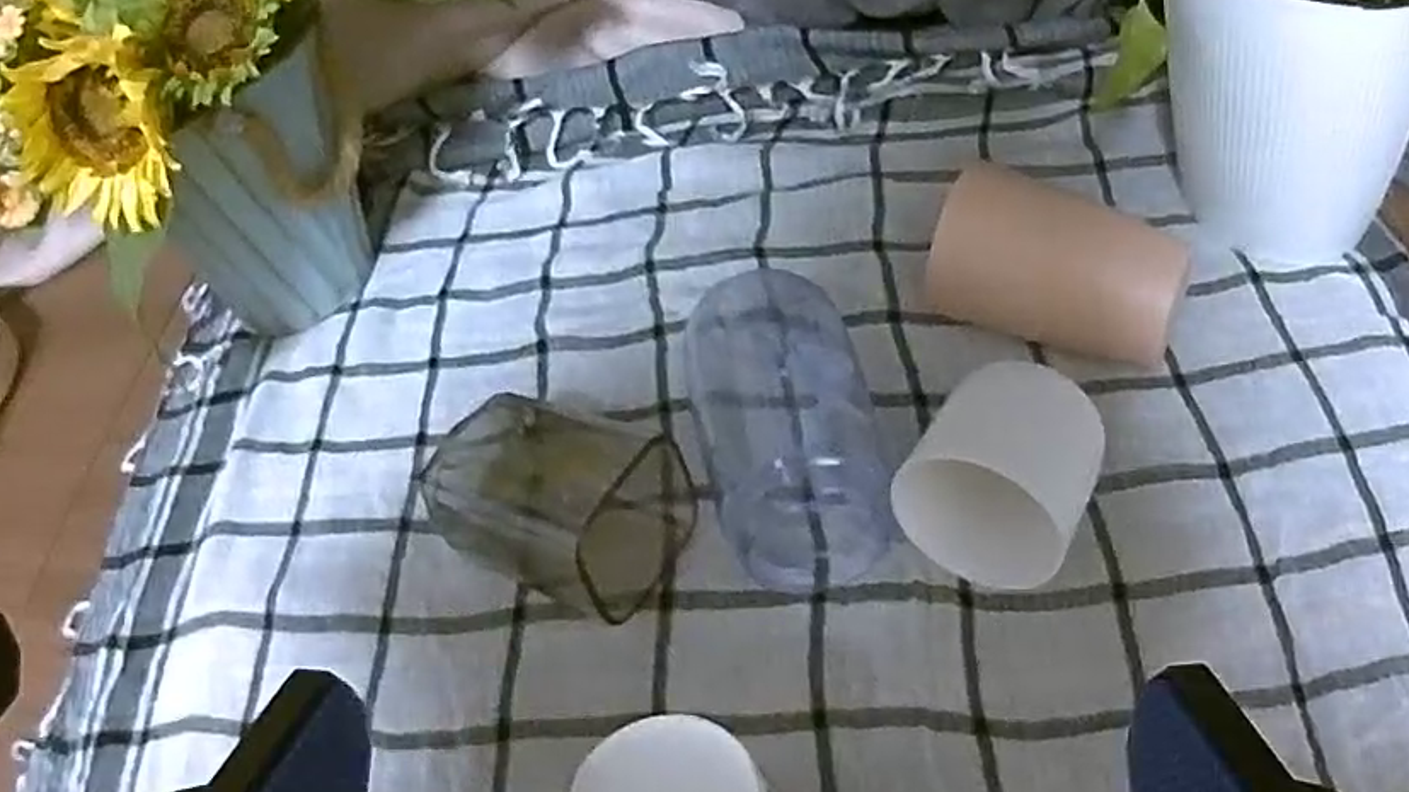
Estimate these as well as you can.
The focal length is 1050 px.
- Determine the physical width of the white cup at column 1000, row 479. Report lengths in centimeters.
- 6.2 cm
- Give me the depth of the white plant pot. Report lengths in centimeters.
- 40.0 cm
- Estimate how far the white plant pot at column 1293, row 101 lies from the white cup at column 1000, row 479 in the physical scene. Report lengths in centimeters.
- 22.5 cm
